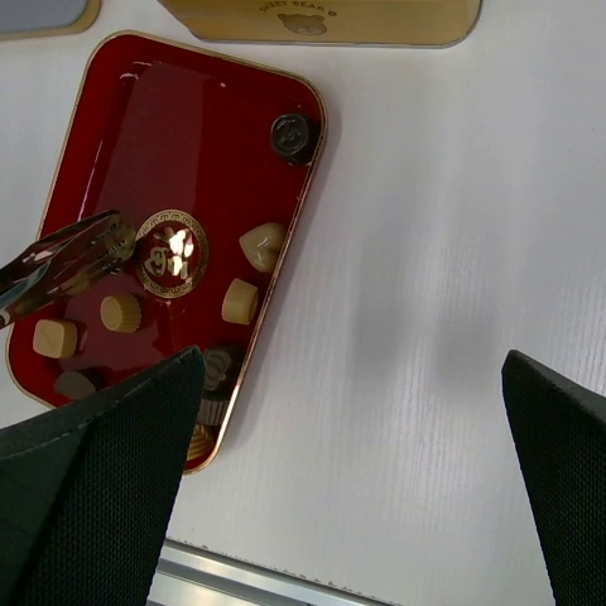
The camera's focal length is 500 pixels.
Toward which side edge of the image should the red tray @ (x=172, y=126) be moved to line up with the gripper?
right

moving the gripper 27cm forward: do the fingertips end up past the gold tin @ (x=342, y=22)?
yes

In comparison with the gold tin @ (x=342, y=22), is the red tray @ (x=172, y=126) positioned left or right in the photo?
left

To bring the red tray @ (x=172, y=126) over to the gold tin @ (x=342, y=22), does the robot need to move it down or up in the image?
up

